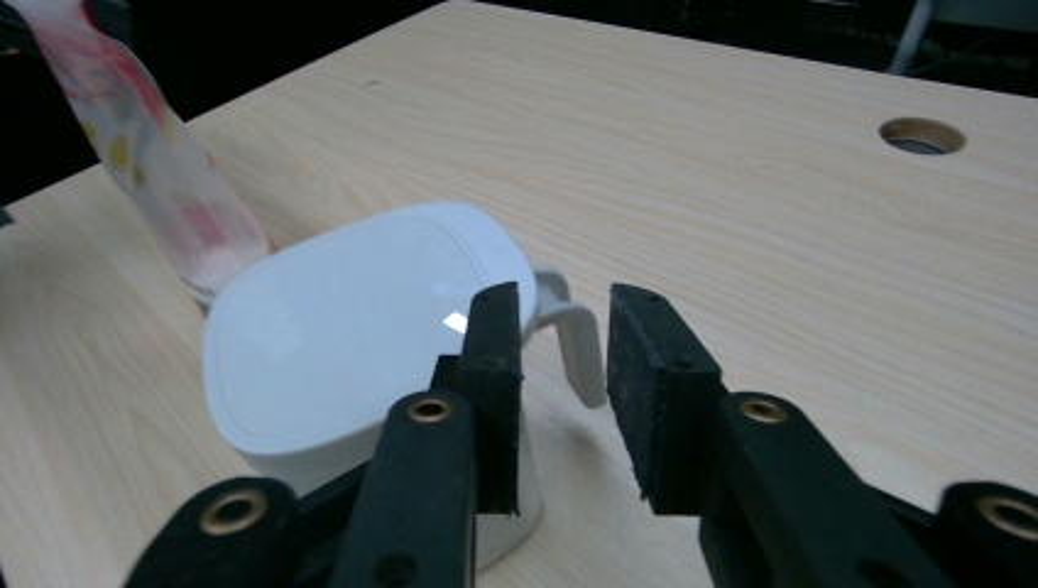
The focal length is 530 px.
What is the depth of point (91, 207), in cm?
41.8
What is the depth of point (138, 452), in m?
0.25
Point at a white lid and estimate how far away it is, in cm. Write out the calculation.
Location: (329, 336)
Endpoints: (222, 430), (491, 219)
Apparent size = sqrt((491 - 222)**2 + (430 - 219)**2) = 342 px
Actual size ~ 9.4 cm
Distance from the camera = focal length * actual size / apparent size = 530 * 9.4 / 342 = 14.6 cm
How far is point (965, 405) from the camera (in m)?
0.22
